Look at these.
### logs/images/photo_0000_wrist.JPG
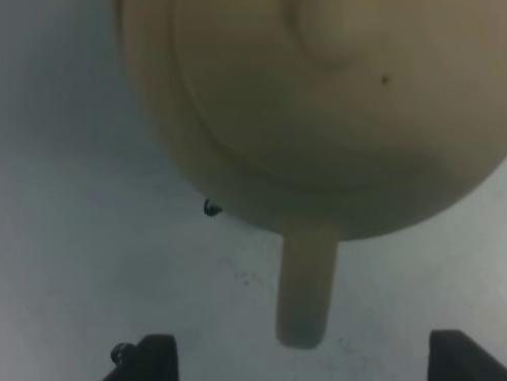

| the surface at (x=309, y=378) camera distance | 25.0 centimetres. |
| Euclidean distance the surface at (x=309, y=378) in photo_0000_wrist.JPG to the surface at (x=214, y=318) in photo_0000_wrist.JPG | 4.5 centimetres. |
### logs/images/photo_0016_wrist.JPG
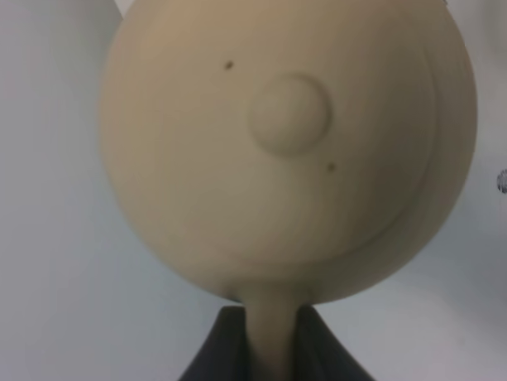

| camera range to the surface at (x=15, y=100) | 33.5 centimetres. |
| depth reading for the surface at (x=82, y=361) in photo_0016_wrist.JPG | 35.7 centimetres. |
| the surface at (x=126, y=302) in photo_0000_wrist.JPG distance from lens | 25.9 centimetres. |
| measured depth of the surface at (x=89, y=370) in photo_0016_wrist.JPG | 35.9 centimetres. |
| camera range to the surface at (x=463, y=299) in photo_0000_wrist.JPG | 23.3 centimetres. |
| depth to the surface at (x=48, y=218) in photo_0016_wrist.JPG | 34.6 centimetres. |
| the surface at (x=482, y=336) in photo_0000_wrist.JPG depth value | 23.2 centimetres. |
